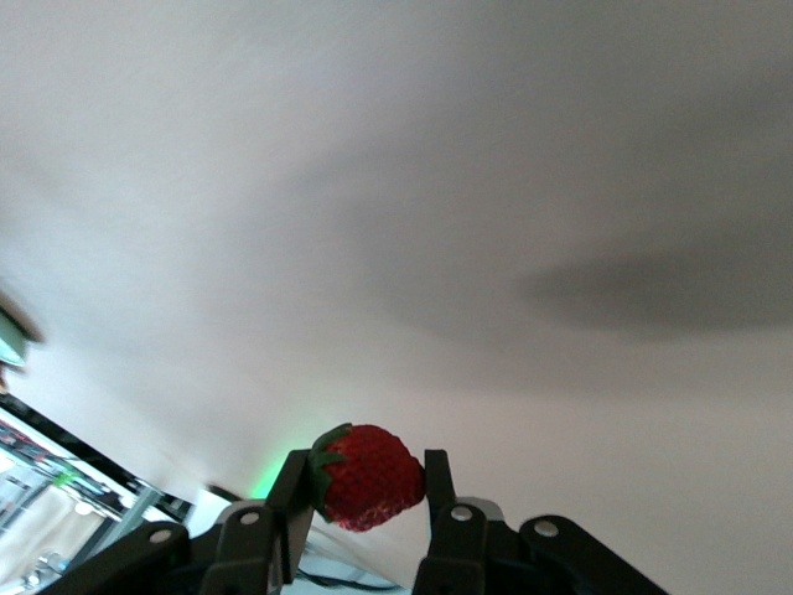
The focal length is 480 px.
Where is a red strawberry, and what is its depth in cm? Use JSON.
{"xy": [367, 479], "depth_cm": 13.9}
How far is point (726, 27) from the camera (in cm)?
10.6
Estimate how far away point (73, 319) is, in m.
0.48
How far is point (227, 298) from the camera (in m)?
0.30
